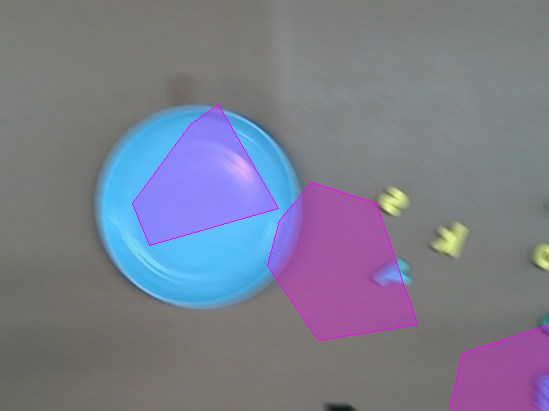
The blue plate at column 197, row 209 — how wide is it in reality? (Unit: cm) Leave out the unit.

19.9

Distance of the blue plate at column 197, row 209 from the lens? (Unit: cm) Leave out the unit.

55.7

